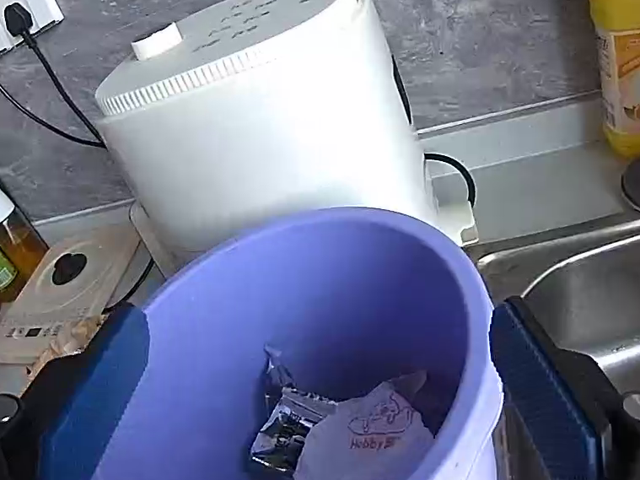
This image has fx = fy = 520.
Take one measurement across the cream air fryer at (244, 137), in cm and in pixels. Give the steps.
True size ≈ 18.7 cm
Opposite edges: (125, 176), (397, 88)
Apparent size = √((397 − 125)² + (176 − 88)²) = 286 px
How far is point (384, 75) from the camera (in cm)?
32.3
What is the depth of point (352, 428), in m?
0.235
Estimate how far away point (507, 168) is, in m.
0.517
